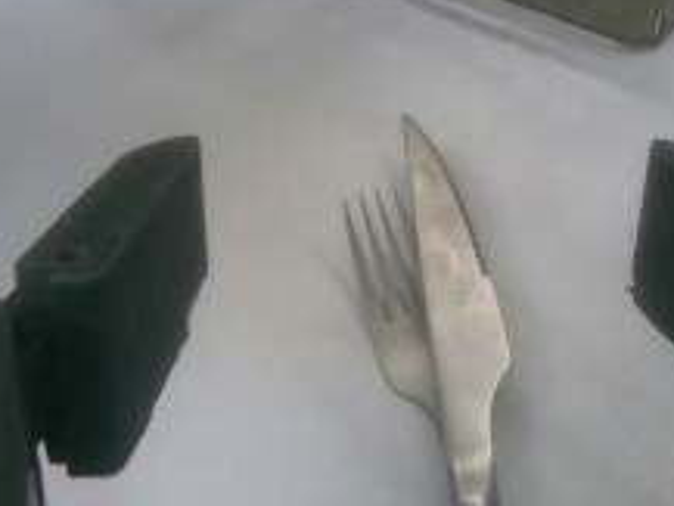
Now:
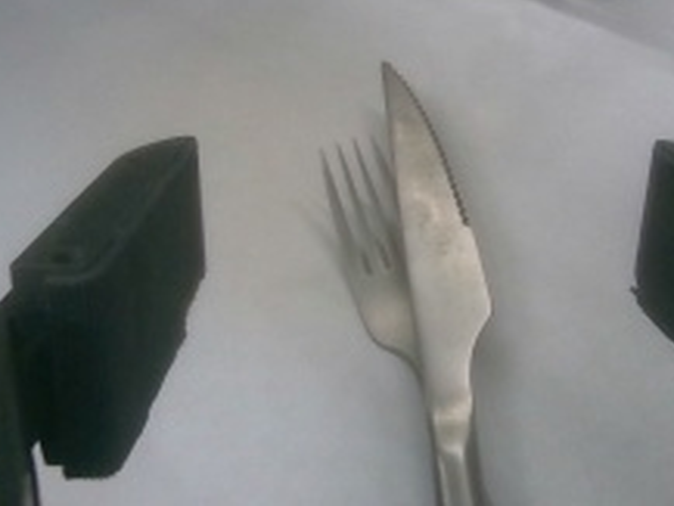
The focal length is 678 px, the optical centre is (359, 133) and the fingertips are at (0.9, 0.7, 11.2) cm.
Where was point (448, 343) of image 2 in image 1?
[468, 391]
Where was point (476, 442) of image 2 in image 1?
[497, 490]
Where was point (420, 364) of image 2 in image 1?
[440, 414]
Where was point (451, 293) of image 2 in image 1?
[471, 342]
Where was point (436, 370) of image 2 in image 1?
[455, 420]
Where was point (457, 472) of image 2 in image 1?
out of view
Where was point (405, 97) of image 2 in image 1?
[425, 149]
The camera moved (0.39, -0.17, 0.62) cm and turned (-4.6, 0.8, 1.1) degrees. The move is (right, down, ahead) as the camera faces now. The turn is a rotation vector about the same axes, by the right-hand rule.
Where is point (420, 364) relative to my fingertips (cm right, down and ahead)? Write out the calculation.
Same point in image 1: (440, 414)
Lens distortion: small
Without the rotation = (440, 414) rotated by (4.6, -0.8, -1.1) degrees = (433, 350)
Disparity in y = 350 - 364 = -14 px
Pixels from centre = 350 - 133 = 217 px
Depth = (focal length * move down - pixels from centre * move ahead) / disparity = (678 * (-0.17) - 217 * 0.62) / (-14) = (-115.26 - 134.54) / (-14) = -249.8 / (-14) = 17.8 cm
Right of the camera = (x - centre x) * depth / focal length = (420 - 359) * 17.8 / 678 = 1.6 cm
Down from the camera = (y - centre y) * depth / focal length = (364 - 133) * 17.8 / 678 = 6.1 cm
From the fingertips = (right, down, depth) - fingertips = (1.6, 6.1, 17.8) - (0.9, 0.7, 11.2) = (0.7, 5.4, 6.6) cm
If I closed now, would that point be between the fingertips? no
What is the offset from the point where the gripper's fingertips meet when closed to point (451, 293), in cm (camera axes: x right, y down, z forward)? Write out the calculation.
Same point in image 1: (471, 342)
Lens distortion: small
Without the rotation = (471, 342) rotated by (4.6, -0.8, -1.1) degrees = (462, 281)
Disparity in y = 281 - 293 = -12 px
Pixels from centre = 281 - 133 = 148 px
Depth = (focal length * move down - pixels from centre * move ahead) / disparity = (678 * (-0.17) - 148 * 0.62) / (-12) = (-115.26 - 91.76) / (-12) = -207.02 / (-12) = 17.3 cm
Right of the camera = (x - centre x) * depth / focal length = (451 - 359) * 17.3 / 678 = 2.3 cm
Down from the camera = (y - centre y) * depth / focal length = (293 - 133) * 17.3 / 678 = 4.1 cm
From the fingertips = (right, down, depth) - fingertips = (2.3, 4.1, 17.3) - (0.9, 0.7, 11.2) = (1.4, 3.4, 6.1) cm
If I closed now, would that point be between the fingertips? no
